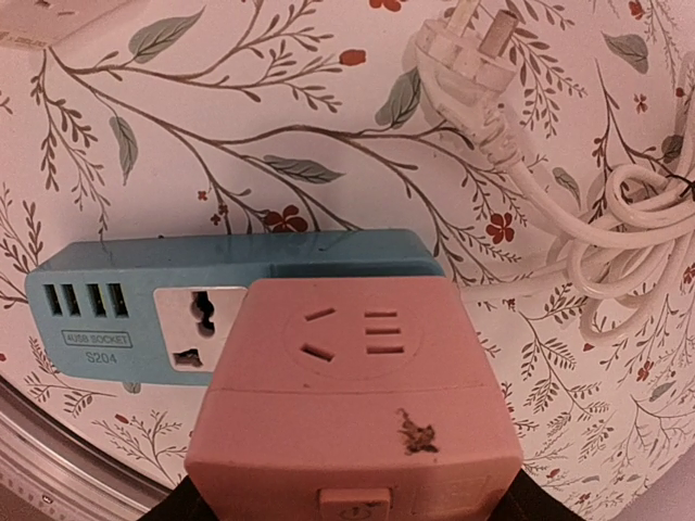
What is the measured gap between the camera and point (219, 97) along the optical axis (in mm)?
119

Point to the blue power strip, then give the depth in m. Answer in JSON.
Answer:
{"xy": [109, 315], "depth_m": 0.112}

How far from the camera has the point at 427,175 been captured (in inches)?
5.38

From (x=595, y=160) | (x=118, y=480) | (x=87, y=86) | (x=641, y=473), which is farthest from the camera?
(x=641, y=473)

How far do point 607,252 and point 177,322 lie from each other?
18.2cm

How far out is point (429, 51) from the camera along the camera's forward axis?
0.099 meters

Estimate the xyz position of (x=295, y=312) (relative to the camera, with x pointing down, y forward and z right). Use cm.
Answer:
(1.3, 8.7, -1.3)

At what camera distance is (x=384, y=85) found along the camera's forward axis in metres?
0.123

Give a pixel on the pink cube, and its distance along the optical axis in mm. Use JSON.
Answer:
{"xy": [348, 370], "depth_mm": 70}

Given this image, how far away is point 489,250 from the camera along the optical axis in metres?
0.150

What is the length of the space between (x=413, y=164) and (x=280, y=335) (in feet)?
0.280

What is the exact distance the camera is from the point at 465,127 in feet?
0.376

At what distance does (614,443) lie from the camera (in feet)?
0.735

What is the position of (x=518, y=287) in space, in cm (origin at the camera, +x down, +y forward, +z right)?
(1.3, 15.8, 7.8)

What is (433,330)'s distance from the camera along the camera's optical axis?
0.081 m

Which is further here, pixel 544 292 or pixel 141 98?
pixel 544 292

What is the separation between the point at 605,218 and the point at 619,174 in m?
0.023

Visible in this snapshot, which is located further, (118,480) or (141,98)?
(118,480)

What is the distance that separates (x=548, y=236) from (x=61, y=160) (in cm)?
21.4
